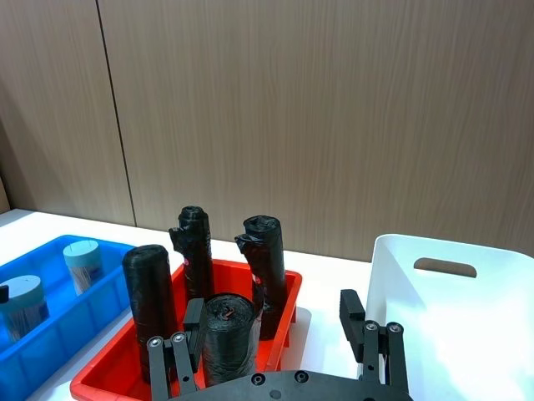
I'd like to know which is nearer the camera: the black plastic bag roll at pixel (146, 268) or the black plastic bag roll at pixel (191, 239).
The black plastic bag roll at pixel (146, 268) is the nearer one.
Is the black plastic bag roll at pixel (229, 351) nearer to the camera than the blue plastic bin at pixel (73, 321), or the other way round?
The black plastic bag roll is nearer.
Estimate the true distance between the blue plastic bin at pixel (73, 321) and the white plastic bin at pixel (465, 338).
Approximately 19.9 inches.
